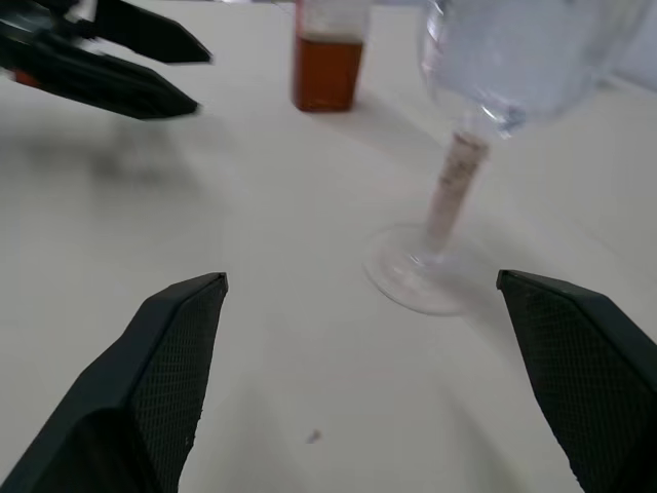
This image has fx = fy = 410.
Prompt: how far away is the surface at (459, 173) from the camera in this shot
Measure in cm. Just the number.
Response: 17.8

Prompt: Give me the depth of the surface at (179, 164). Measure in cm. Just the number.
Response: 28.2

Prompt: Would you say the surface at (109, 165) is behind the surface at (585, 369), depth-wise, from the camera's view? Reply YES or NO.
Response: YES

